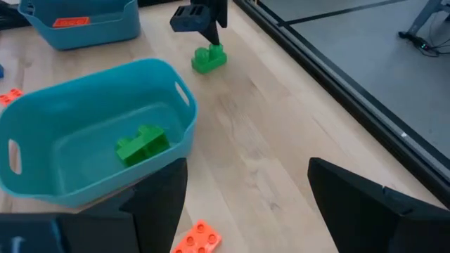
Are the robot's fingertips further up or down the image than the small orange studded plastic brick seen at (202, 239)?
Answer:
The robot's fingertips are further up in the image.
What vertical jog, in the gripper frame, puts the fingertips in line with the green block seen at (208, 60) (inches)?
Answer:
About 1.0 in up.
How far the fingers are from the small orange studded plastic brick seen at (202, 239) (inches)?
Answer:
Estimated at 6.4 in.
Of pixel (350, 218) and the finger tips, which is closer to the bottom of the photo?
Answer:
Pixel (350, 218) is nearer the bottom of the photo than the finger tips.
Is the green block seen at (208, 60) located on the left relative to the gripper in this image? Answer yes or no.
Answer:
Yes.
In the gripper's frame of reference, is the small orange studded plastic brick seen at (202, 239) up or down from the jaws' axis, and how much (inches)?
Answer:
Move 5.3 in down.
